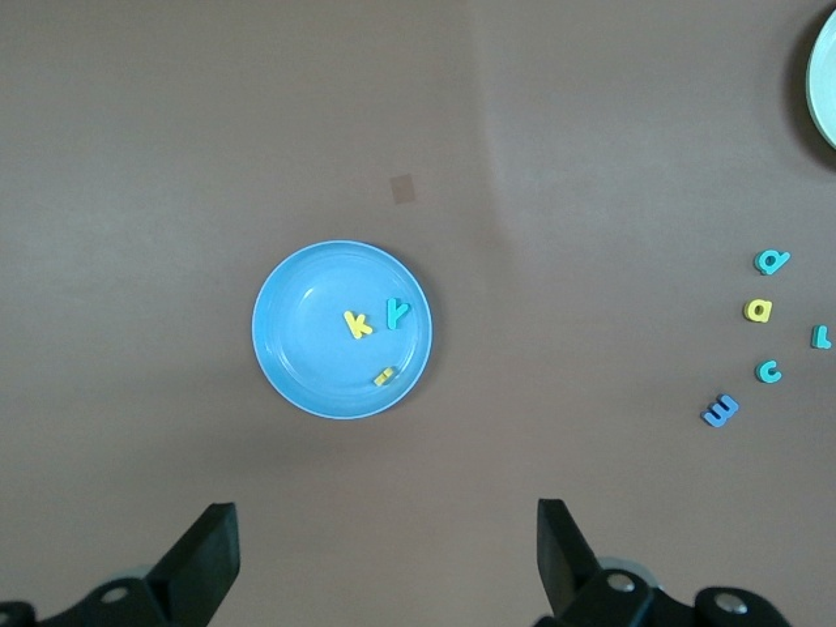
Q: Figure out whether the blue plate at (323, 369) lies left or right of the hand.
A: left
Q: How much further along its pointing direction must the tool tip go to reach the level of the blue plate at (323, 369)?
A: 16.2 inches
